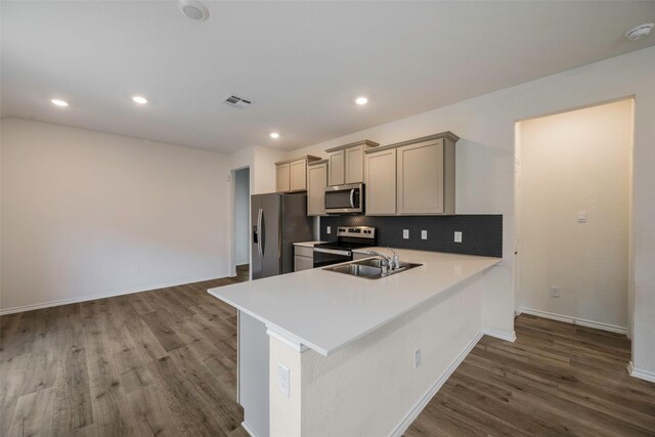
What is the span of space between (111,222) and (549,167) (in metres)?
6.43

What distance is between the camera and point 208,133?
410 centimetres

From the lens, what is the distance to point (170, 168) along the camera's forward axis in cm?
479

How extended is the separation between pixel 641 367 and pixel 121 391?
4031mm

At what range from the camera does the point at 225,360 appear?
2.34 meters

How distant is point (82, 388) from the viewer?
77.2 inches

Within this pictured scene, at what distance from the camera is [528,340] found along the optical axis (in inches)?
104

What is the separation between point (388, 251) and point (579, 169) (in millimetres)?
2404

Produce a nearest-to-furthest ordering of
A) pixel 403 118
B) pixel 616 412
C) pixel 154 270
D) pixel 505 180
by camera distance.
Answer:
pixel 616 412 → pixel 505 180 → pixel 403 118 → pixel 154 270

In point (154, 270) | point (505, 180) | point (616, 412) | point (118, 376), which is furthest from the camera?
point (154, 270)

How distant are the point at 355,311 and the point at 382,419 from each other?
2.53ft

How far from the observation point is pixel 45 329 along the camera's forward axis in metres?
3.00

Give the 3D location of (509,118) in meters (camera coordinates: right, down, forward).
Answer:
(1.85, -1.02, 2.60)

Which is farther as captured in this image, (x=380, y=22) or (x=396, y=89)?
(x=396, y=89)

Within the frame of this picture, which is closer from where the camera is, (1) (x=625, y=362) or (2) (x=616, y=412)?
(2) (x=616, y=412)

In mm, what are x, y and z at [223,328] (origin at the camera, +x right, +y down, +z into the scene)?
(-1225, 1292, 3010)

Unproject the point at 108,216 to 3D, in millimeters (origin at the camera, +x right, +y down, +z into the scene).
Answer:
(-3576, -33, 4176)

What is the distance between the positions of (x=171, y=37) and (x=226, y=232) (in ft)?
13.7

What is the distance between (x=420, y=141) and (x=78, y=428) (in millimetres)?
3624

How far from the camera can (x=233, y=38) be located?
185 cm

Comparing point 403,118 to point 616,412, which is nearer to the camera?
point 616,412

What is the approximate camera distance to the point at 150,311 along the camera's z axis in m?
3.54

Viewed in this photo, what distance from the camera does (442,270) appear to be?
6.64 ft
